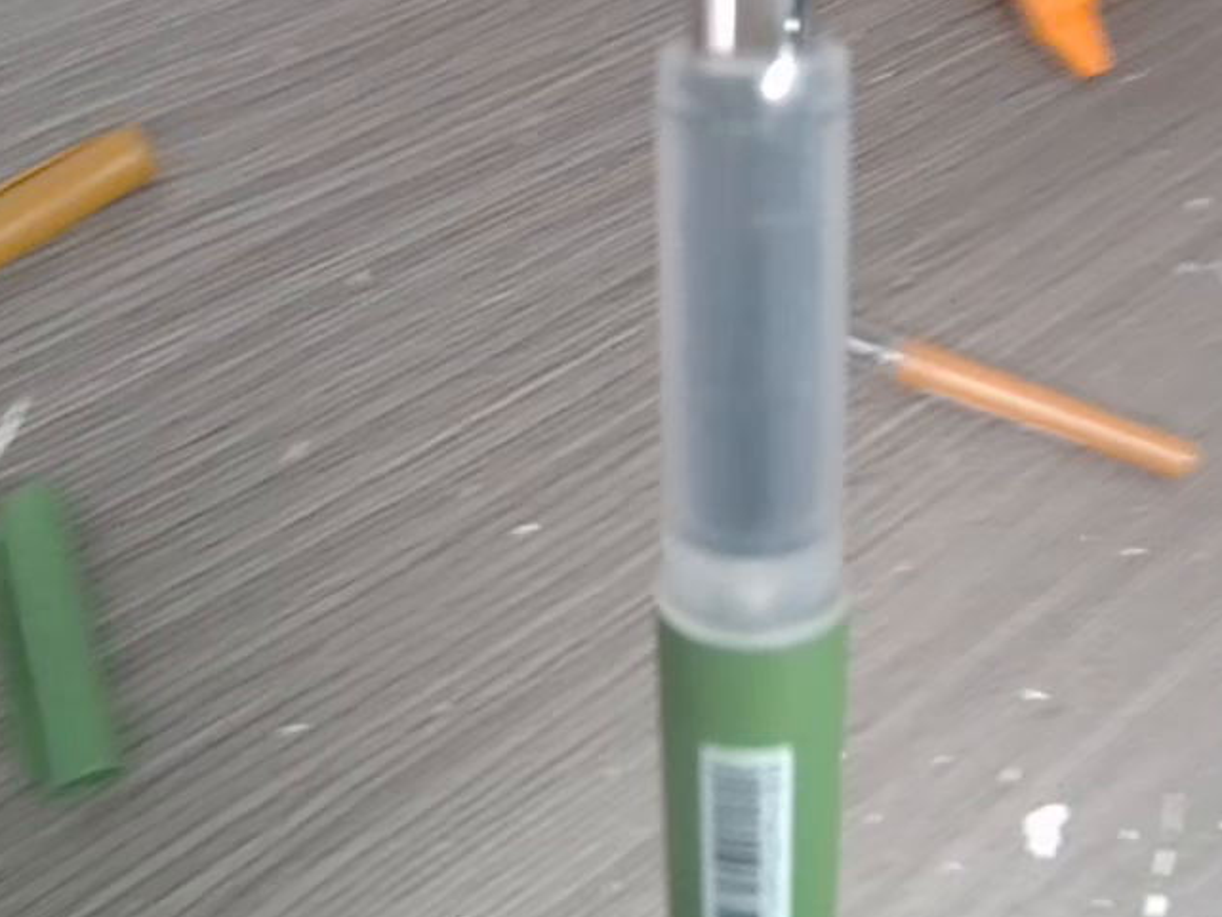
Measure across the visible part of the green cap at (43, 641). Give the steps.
Real size ≈ 5.8 cm
Opposite edges: (13, 491), (74, 790)
Size in the image = √((74 - 13)² + (790 - 491)²) = 305 px
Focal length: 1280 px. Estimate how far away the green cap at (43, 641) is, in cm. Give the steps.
Distance = focal length · real size / size in the image = 1280 · 5.8 / 305 = 24.3 cm
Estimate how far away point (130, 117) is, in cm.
31.3
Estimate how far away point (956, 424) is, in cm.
32.3
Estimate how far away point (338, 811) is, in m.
0.26
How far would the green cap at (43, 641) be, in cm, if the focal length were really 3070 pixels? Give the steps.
Distance = focal length · real size / size in the image = 3070 · 5.8 / 305 = 58.4 cm
